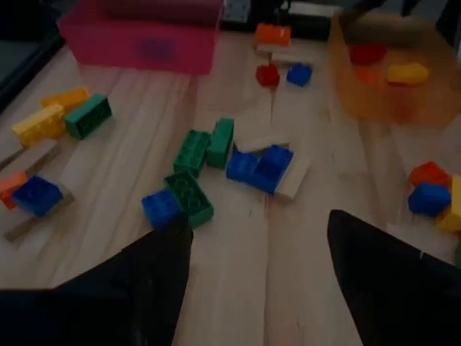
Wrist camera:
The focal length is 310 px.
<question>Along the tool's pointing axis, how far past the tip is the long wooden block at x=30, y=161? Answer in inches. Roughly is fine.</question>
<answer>10 in more.</answer>
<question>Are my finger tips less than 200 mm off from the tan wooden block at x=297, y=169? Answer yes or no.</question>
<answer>no</answer>
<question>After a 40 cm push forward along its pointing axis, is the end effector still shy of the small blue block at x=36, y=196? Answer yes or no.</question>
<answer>no</answer>
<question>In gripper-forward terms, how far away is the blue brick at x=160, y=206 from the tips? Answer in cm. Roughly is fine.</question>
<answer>Roughly 21 cm.</answer>
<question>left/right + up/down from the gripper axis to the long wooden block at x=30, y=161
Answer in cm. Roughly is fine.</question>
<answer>Move the gripper 26 cm to the left and 6 cm down.</answer>
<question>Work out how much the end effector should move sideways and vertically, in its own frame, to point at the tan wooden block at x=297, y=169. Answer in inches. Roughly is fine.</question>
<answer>To center the tan wooden block at x=297, y=169 on the tool axis, the gripper moves 3 in to the right and 3 in down.</answer>
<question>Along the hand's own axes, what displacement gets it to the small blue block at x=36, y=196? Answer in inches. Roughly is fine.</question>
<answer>In the gripper frame, the offset from the fingertips to the small blue block at x=36, y=196 is 8 in to the left, 3 in down and 7 in forward.</answer>
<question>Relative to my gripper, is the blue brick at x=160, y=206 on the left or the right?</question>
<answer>From what I can see, left.</answer>
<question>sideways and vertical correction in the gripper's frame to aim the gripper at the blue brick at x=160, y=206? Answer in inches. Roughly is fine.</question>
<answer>To line the gripper up with the blue brick at x=160, y=206 in its own frame, it should move 4 in to the left and 4 in down.</answer>
